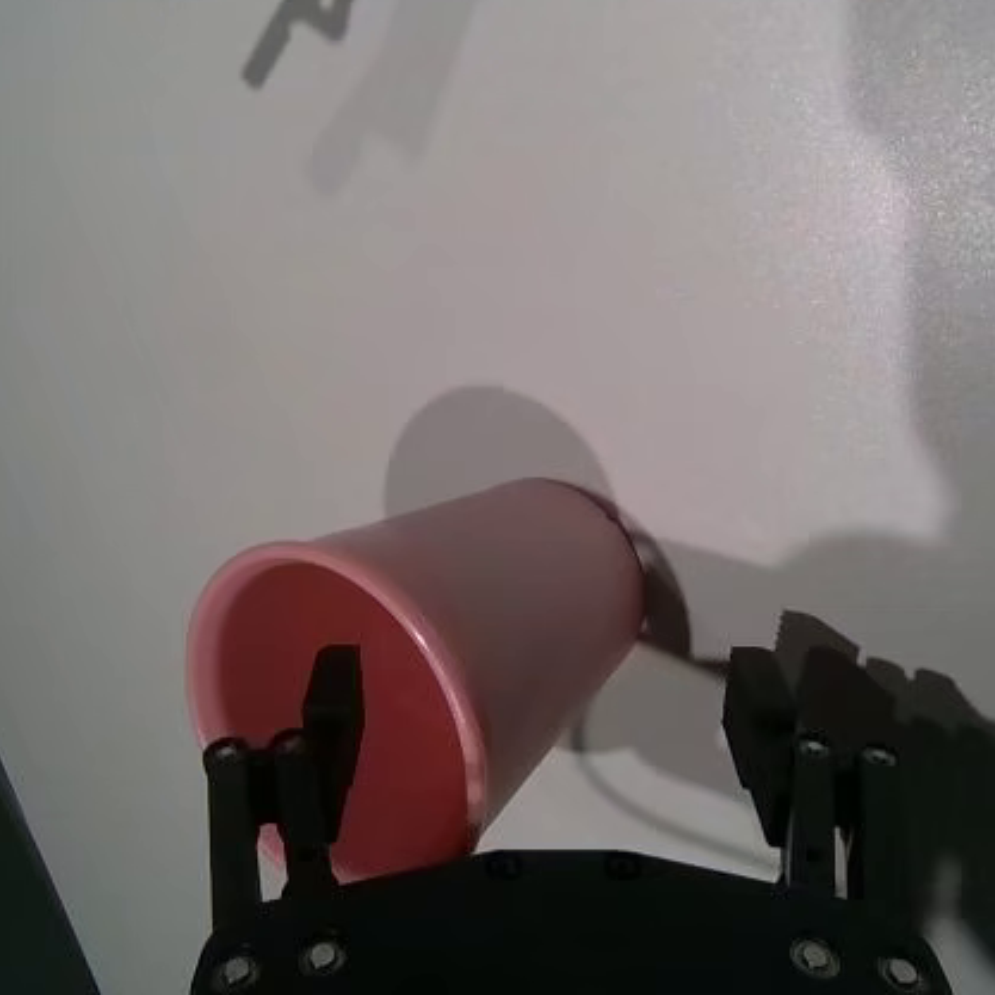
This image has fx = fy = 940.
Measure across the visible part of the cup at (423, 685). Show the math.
Actual span ≈ 9.5 cm
Endpoints: (201, 742), (640, 630)
Span in the image = √((640 - 201)² + (742 - 630)²) = 453 px
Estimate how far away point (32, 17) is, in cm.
29.8
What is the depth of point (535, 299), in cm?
21.8
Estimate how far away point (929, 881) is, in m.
0.19
